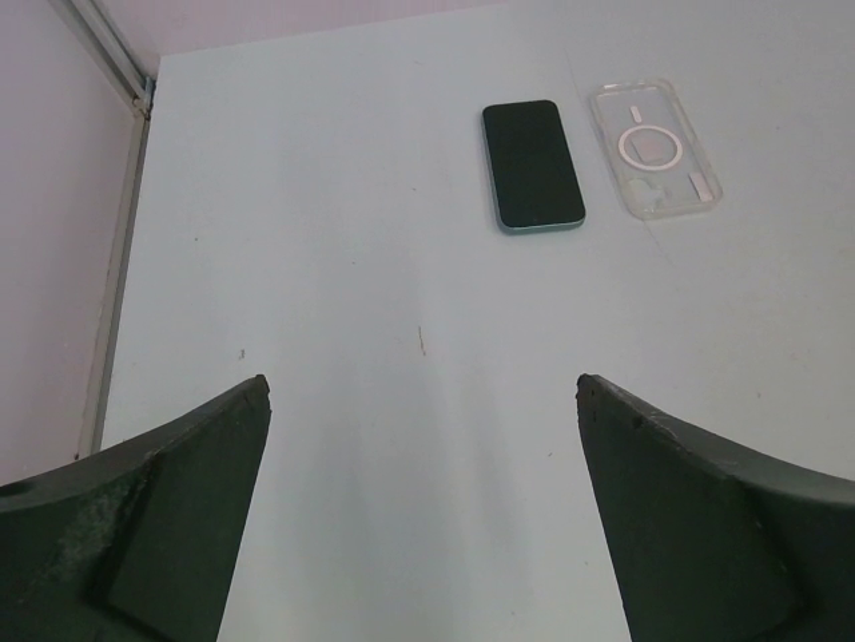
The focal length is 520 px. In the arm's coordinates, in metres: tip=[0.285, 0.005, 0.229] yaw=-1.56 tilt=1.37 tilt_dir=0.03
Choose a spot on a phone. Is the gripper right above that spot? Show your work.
Phone: pixel (539, 197)
Going straight down, the gripper lands at: (464, 507)
Error right in the image ~ 0.071 m
Error up in the image ~ 0.244 m
Image right, in the arm's axes = (cos(yaw), sin(yaw)) = (cos(-1.56), sin(-1.56)) = (0.011, -1.000)
Image up, in the arm's axes = (-sin(yaw), cos(yaw)) = (1.000, 0.011)
Move = error right * image right + error up * image up = 0.071 * (0.011, -1.000) + 0.244 * (1.000, 0.011) = (0.245, -0.068) m
Target = tip + move = (0.285, 0.005) + (0.245, -0.068) = (0.530, -0.063) m
Distance to move = sqrt(0.245**2 + (-0.068)**2) = 0.254 m
Lined up (within 0.02 m)? 0.254 >= 0.02, so no
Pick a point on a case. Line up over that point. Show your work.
Case: pixel (663, 173)
Going straight down, the gripper lands at: (464, 507)
Error right in the image ~ 0.181 m
Error up in the image ~ 0.271 m
Image right, in the arm's axes = (cos(yaw), sin(yaw)) = (cos(-1.56), sin(-1.56)) = (0.011, -1.000)
Image up, in the arm's axes = (-sin(yaw), cos(yaw)) = (1.000, 0.011)
Move = error right * image right + error up * image up = 0.181 * (0.011, -1.000) + 0.271 * (1.000, 0.011) = (0.273, -0.178) m
Target = tip + move = (0.285, 0.005) + (0.273, -0.178) = (0.558, -0.173) m
Distance to move = sqrt(0.273**2 + (-0.178)**2) = 0.326 m
Lined up before moving (within 0.02 m)? 0.326 >= 0.02, so no
